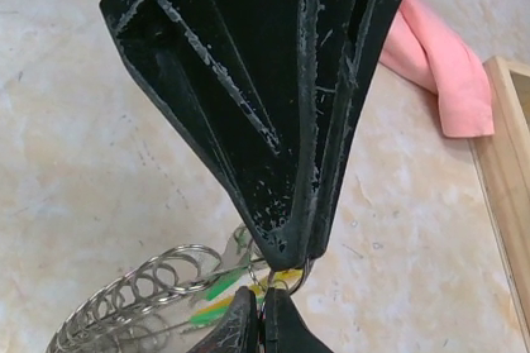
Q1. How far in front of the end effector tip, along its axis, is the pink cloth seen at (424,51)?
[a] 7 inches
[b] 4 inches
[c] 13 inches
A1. c

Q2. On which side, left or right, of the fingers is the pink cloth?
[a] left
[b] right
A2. b

